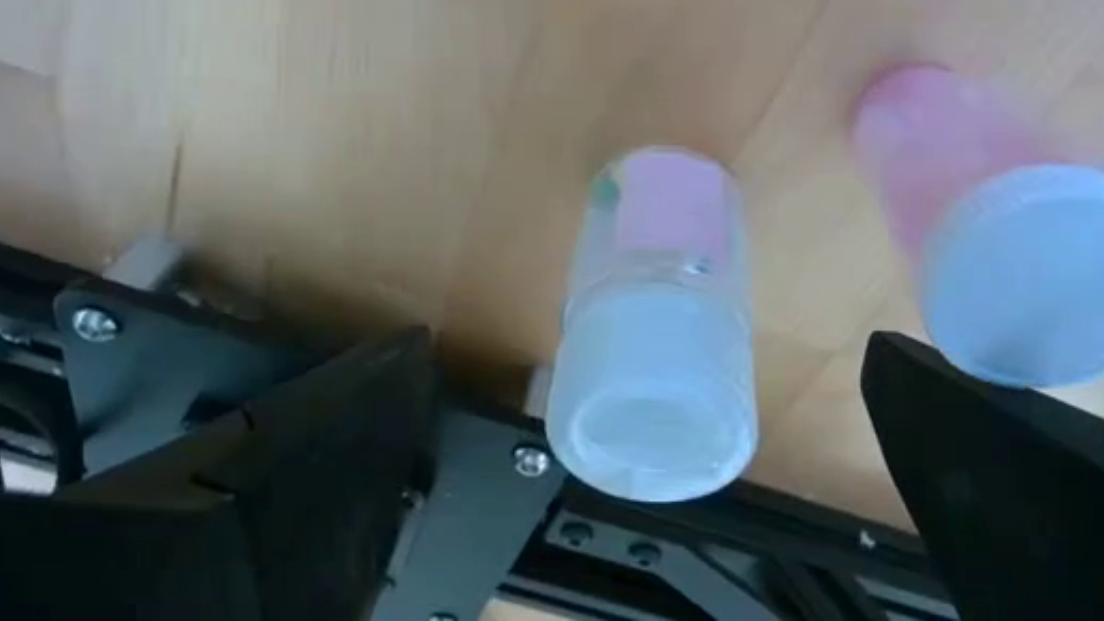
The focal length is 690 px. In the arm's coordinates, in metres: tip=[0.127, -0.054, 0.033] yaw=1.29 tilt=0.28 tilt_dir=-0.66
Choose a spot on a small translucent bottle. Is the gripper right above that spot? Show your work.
Small translucent bottle: at (654, 389)
Where the gripper would land: (650, 364)
Error right in the image ≈ 0.000 m
Error up in the image ≈ 0.007 m (measured in the arm's xy plane; from this camera angle, the point appears below the landing spot)
Image right, in the arm's axes = (cos(yaw), sin(yaw)) = (cos(1.29), sin(1.29)) = (0.277, 0.961)
Image up, in the arm's axes = (-sin(yaw), cos(yaw)) = (-0.961, 0.277)
Move = error right · image right + error up · image up = 0.000 · (0.277, 0.961) + 0.007 · (-0.961, 0.277) = (-0.007, 0.002) m
New position = tip + move = (0.127, -0.054) + (-0.007, 0.002) = (0.120, -0.052) m
Distance to move = √((-0.007)² + 0.002²) = 0.007 m
Lined up (within 0.02 m)? 0.007 < 0.02, so yes
